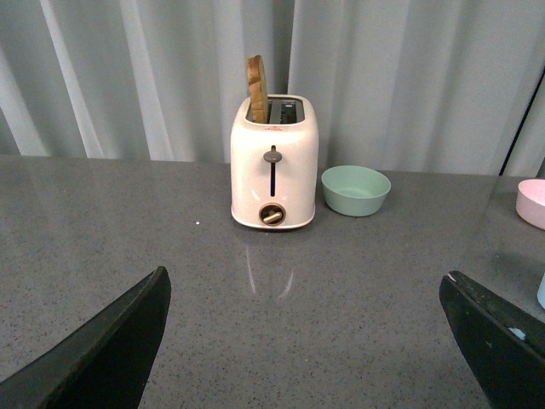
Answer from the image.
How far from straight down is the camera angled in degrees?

60

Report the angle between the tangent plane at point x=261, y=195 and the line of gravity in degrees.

2

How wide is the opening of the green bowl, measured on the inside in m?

0.12

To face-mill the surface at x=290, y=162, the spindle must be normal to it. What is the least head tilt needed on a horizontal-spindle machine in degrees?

1

